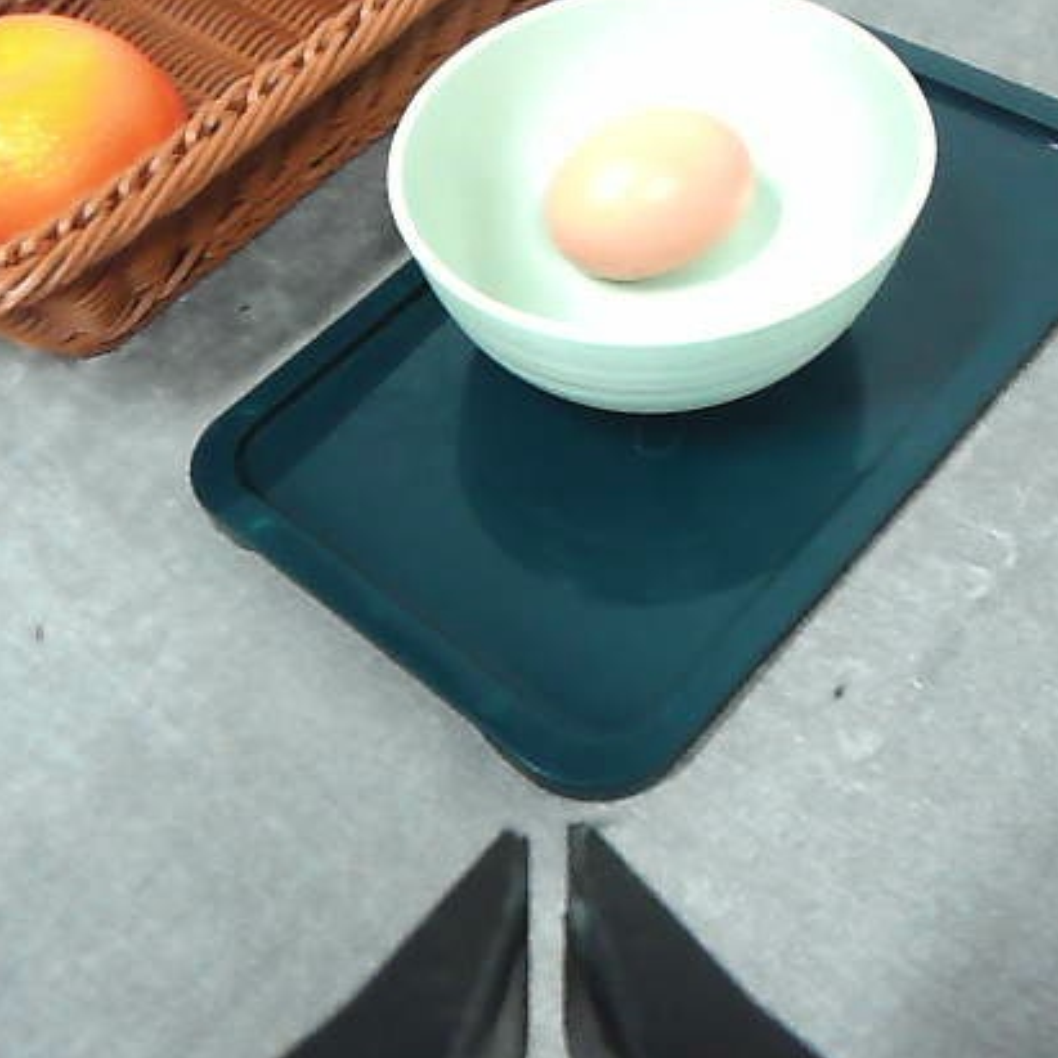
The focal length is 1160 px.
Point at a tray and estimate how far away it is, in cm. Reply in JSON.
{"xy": [577, 570], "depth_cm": 29.7}
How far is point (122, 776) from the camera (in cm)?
28.4
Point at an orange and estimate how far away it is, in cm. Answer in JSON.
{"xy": [27, 111], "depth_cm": 31.5}
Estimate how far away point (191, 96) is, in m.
0.412
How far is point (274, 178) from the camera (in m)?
0.365
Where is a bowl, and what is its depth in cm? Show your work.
Location: (827, 111)
Edge pixels: (441, 301), (904, 69)
Apparent span = √((904 - 441)² + (301 - 69)²) = 518 px
Physical span ≈ 13.4 cm
Distance = focal length · physical span / apparent span = 1160 · 13.4 / 518 = 30.0 cm
